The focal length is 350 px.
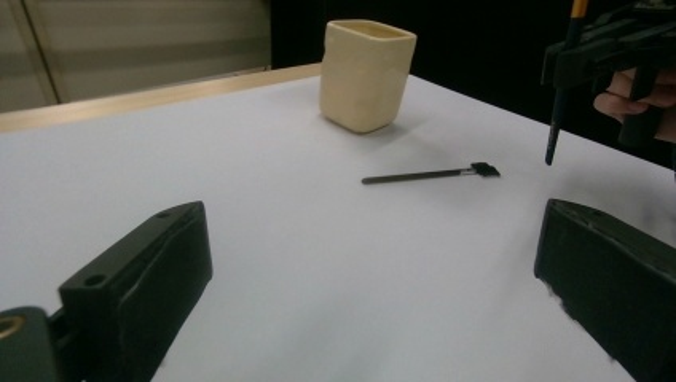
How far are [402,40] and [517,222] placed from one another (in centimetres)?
21.7

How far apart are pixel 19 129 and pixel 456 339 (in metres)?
0.452

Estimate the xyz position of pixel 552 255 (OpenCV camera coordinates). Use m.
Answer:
(0.049, 0.015, 0.078)

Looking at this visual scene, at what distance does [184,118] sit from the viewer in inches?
15.12

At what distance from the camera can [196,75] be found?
1.573m

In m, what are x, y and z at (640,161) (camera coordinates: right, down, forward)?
(0.418, -0.040, 0.472)

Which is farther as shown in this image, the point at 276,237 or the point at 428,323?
the point at 276,237

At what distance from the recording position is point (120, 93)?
1.356m

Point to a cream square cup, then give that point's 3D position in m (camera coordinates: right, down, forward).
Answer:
[367,75], at (0.032, -0.122, 0.364)

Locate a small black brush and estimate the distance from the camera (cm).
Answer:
(431, 174), 35.3 cm

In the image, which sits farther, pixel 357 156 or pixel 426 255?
pixel 357 156

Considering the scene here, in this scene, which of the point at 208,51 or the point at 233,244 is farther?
the point at 208,51

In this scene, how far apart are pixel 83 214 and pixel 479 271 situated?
0.290m

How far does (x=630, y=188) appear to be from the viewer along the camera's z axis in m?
0.399

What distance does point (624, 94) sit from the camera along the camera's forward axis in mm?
277

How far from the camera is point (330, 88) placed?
1.308 feet

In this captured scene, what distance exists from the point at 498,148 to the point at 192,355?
1.326 feet

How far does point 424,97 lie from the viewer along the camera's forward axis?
1.814ft

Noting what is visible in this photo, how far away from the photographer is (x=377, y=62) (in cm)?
35.6
